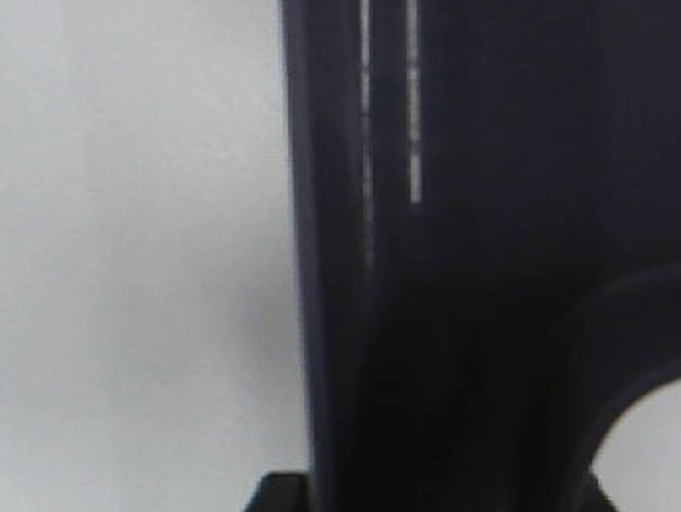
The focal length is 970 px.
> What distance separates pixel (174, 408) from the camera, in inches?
6.8 in.
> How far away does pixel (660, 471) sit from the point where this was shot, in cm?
17.4 cm.
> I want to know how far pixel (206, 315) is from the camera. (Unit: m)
0.169 m.
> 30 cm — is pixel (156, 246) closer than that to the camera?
Yes.
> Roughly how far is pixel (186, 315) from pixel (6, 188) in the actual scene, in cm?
3.5 cm.
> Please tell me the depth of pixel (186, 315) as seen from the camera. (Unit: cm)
16.9 cm.
